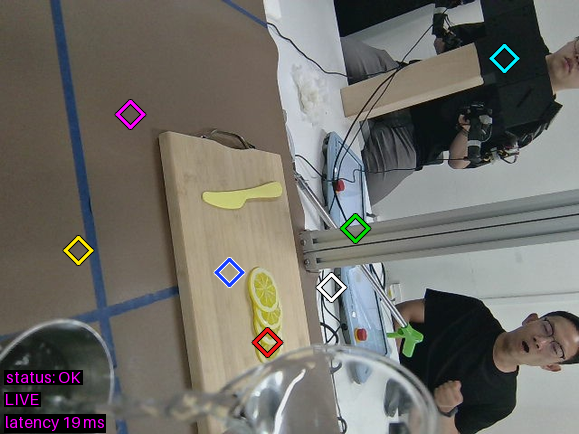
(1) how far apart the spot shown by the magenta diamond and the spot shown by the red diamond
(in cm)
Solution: roughly 31 cm
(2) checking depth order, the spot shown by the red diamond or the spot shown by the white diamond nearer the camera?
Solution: the spot shown by the red diamond
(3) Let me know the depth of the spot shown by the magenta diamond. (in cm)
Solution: roughly 43 cm
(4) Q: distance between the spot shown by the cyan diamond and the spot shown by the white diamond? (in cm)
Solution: roughly 75 cm
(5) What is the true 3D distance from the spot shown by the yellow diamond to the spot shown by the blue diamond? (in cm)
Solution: roughly 18 cm
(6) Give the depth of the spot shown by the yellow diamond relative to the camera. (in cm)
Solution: roughly 36 cm
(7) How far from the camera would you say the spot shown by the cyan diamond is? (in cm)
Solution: roughly 109 cm
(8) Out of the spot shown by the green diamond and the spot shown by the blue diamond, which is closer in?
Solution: the spot shown by the blue diamond
